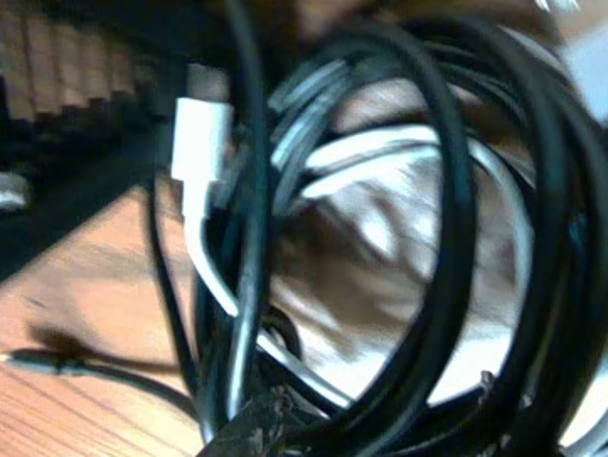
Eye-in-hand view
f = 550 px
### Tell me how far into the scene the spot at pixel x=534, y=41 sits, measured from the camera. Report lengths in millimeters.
roughly 109 millimeters

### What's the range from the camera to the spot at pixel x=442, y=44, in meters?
roughly 0.109 meters

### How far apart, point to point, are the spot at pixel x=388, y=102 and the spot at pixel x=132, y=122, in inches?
roughly 2.2 inches

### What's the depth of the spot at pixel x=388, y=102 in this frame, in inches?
roughly 5.1 inches

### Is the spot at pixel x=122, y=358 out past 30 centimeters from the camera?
no

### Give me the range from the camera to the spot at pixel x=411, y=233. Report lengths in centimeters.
roughly 13.5 centimeters

